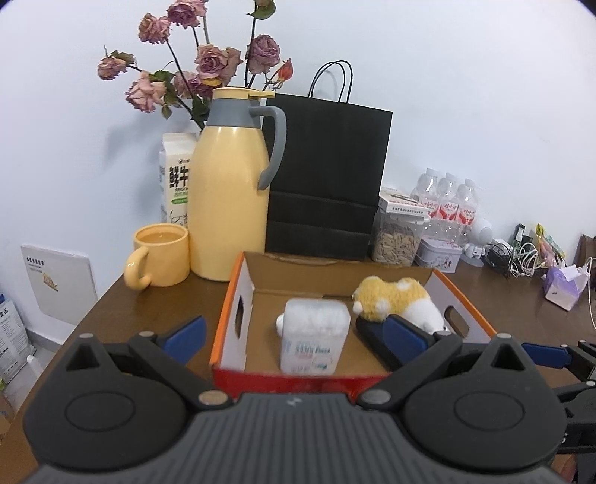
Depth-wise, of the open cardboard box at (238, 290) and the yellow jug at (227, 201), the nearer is the open cardboard box.
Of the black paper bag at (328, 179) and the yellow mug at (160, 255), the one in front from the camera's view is the yellow mug.
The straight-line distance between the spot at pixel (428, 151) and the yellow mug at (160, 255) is 64.9 cm.
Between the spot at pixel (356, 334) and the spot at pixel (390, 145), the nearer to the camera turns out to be the spot at pixel (356, 334).
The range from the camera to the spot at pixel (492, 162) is 62.7 cm.
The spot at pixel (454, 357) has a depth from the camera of 8.0 cm.
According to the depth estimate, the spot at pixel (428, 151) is 62.5 cm from the camera.
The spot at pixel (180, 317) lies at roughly 36.0 cm from the camera.
